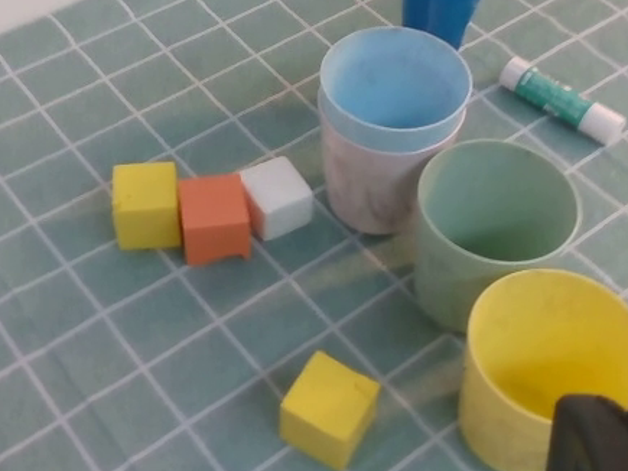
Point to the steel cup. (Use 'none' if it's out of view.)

none

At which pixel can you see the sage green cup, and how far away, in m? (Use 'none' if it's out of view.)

column 495, row 231, 0.49 metres

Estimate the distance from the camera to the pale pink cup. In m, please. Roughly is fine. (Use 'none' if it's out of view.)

About 0.46 metres

